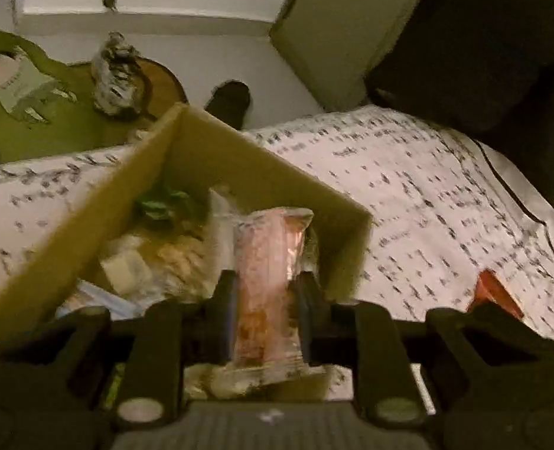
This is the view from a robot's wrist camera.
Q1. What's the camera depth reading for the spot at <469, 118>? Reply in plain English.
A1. Approximately 54.2 cm.

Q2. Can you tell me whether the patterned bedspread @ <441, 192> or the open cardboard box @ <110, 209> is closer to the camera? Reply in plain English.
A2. The open cardboard box, it seems.

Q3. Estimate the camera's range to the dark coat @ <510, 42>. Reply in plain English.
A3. 46.1 cm from the camera.

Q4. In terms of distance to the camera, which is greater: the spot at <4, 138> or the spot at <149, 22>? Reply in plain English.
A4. I'd go with the spot at <149, 22>.

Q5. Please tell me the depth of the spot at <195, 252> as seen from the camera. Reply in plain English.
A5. Around 28.4 cm.

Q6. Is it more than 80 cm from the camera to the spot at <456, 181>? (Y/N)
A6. N.

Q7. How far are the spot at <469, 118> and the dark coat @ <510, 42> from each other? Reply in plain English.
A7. About 12.1 cm.

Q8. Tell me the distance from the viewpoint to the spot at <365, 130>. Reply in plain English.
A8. Estimated at 50.6 cm.

